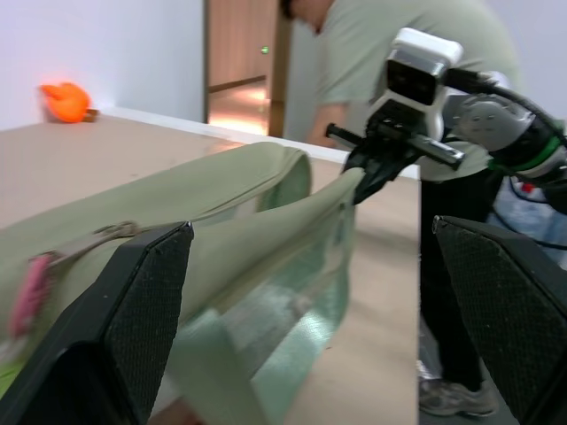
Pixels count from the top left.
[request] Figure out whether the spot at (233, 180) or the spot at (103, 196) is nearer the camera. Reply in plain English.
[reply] Going with the spot at (103, 196).
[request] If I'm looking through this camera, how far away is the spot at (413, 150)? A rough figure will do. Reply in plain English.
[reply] 30 centimetres from the camera.
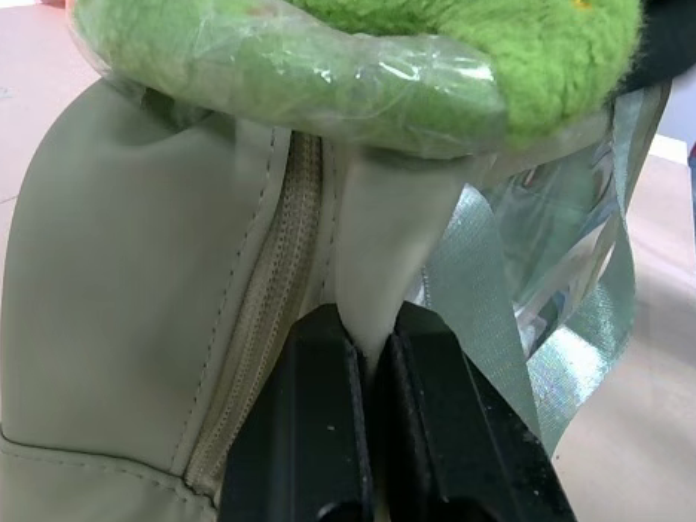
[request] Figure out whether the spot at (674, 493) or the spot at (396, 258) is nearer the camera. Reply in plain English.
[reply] Going with the spot at (396, 258).
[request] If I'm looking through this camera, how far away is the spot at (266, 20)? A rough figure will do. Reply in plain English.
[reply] 7 centimetres from the camera.
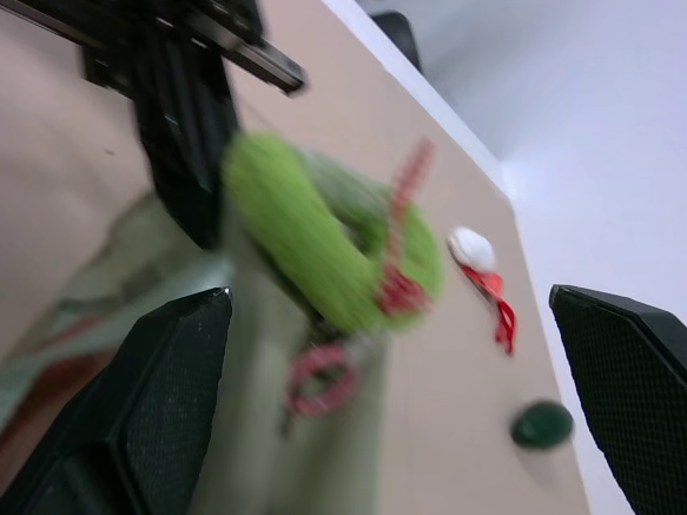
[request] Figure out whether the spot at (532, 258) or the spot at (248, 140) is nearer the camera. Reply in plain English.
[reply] Going with the spot at (248, 140).
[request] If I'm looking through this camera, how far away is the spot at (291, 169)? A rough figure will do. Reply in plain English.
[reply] 11 centimetres from the camera.
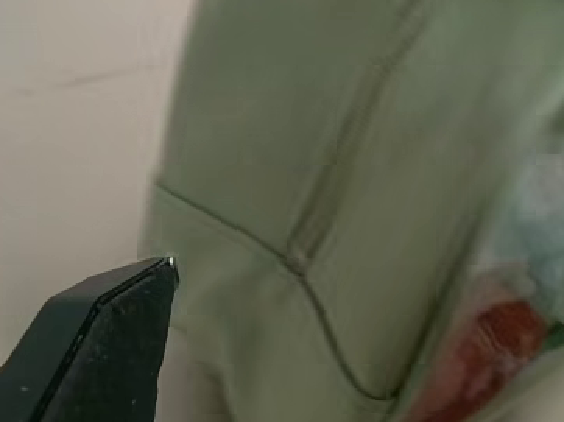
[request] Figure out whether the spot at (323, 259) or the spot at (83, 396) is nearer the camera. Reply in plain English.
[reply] Going with the spot at (83, 396).
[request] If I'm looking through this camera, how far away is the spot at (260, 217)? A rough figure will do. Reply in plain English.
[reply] 14 centimetres from the camera.
